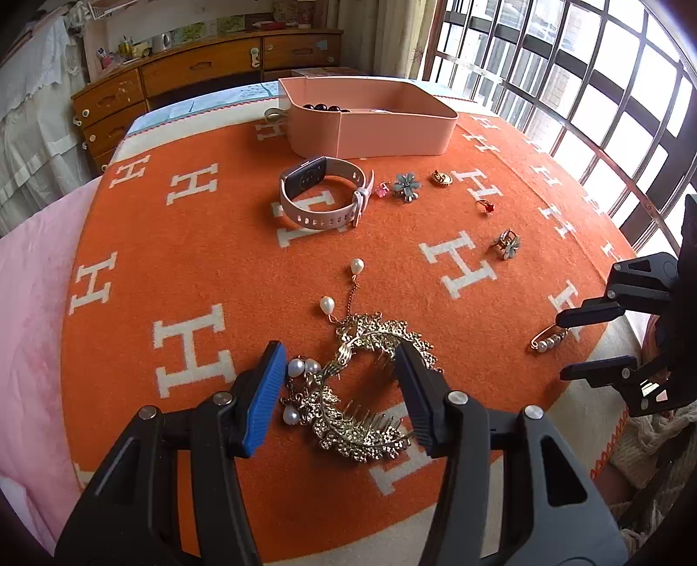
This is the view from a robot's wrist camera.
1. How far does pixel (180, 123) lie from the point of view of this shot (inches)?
Close to 10.7 inches.
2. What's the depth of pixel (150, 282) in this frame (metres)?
0.141 metres or so.
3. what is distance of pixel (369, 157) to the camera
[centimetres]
Looks like 23.6 centimetres.
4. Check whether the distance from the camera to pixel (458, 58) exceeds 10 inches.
yes
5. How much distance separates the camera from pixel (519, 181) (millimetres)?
The depth is 254 millimetres.
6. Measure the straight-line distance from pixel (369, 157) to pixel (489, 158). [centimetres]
I'd say 16.6 centimetres.
